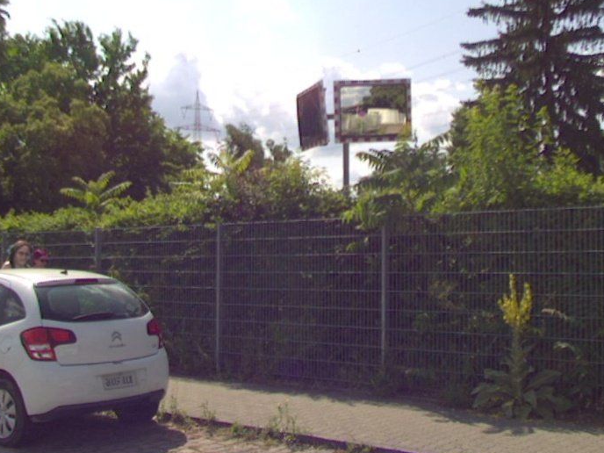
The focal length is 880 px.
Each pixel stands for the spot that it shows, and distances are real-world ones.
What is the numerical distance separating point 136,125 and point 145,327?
21.3 metres

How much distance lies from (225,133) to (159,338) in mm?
61784

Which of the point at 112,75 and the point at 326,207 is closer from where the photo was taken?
the point at 326,207

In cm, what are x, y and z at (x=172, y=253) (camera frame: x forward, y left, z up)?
(1227, 183, -37)

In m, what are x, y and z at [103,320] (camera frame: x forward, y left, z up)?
(7.67, 1.77, -0.81)

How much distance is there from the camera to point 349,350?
34.2 ft

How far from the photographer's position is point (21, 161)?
2653 cm

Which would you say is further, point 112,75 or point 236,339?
point 112,75

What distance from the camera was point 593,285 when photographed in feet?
28.6

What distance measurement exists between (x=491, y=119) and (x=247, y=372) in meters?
4.15

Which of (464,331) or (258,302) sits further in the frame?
(258,302)

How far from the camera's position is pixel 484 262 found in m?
9.81

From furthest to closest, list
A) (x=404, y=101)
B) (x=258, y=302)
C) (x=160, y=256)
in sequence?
(x=160, y=256), (x=258, y=302), (x=404, y=101)

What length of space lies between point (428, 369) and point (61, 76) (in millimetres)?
22024

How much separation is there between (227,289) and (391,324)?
236cm

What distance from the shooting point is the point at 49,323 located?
7365 millimetres

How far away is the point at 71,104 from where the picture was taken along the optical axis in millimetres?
27514

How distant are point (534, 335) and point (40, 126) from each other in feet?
63.2

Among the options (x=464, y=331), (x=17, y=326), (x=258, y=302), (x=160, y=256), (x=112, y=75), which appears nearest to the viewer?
(x=17, y=326)

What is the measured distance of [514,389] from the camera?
856 cm

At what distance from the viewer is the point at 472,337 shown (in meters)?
9.47

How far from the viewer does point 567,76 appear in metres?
43.4

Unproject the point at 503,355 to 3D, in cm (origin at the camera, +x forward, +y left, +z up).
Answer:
(917, -206, -129)
